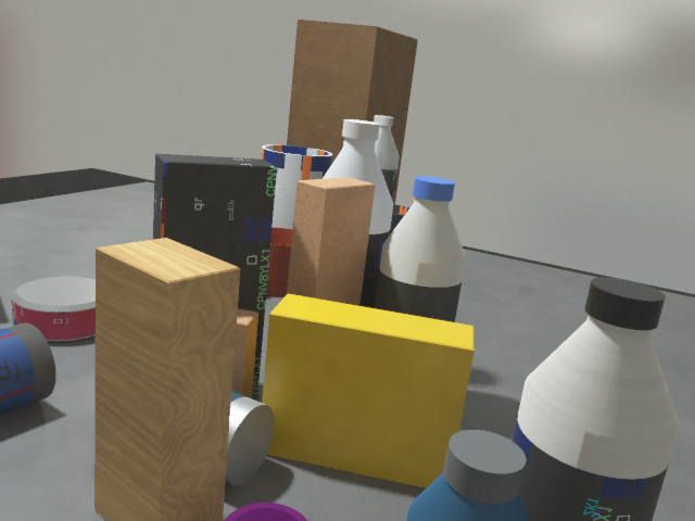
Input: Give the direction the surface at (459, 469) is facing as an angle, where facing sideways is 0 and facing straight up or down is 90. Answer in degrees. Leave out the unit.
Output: 0
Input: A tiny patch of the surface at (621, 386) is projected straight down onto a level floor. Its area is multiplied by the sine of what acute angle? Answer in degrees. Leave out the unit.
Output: 30
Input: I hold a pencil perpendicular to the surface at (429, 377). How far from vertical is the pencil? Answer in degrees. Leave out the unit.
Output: 90
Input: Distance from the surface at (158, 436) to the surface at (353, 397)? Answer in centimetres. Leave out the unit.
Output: 13.9
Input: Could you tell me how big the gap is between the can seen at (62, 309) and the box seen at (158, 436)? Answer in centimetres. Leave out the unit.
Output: 21.2
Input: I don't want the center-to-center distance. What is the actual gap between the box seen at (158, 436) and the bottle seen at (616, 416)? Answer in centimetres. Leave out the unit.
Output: 14.2
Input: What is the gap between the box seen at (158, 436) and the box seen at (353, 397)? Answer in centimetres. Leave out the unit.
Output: 6.6
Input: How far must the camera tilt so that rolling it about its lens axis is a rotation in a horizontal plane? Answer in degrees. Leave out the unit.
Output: 74
